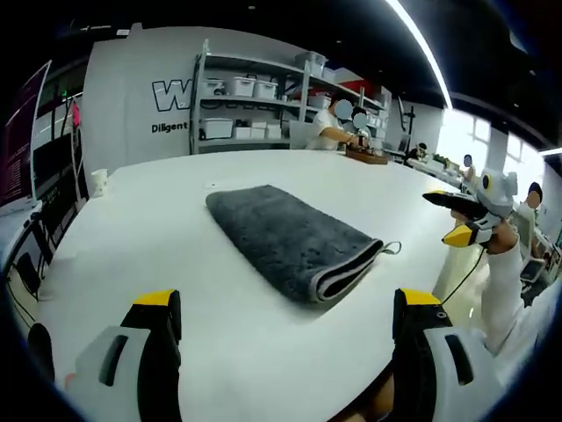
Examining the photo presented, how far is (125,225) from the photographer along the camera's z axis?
301mm

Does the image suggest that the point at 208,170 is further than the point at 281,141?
No

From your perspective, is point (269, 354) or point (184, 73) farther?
point (184, 73)

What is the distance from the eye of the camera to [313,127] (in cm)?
173.6

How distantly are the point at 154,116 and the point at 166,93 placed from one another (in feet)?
1.180

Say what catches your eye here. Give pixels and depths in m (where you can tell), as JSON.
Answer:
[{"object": "bench", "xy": [364, 155], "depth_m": 1.306}, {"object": "dark grey towel", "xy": [289, 236], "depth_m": 0.293}, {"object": "white table", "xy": [149, 237], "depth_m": 0.284}, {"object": "paper cup", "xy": [98, 181]}]

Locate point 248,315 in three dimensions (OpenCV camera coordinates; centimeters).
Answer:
(-4.2, 12.2, 18.9)

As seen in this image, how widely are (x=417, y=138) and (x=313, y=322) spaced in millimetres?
6696

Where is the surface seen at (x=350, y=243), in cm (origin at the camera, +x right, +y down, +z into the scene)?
(10.9, 5.4, 28.8)

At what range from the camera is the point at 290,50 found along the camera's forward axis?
246.1 cm

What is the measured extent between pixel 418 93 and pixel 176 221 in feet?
20.850

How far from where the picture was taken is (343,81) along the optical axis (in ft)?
11.491

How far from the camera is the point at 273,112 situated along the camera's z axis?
9.571ft

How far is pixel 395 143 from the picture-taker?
489.2 cm

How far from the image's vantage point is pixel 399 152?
72.44 inches

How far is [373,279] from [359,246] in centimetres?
5.9

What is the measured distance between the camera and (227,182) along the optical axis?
0.587m

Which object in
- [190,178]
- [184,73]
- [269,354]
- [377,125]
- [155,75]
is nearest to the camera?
[269,354]
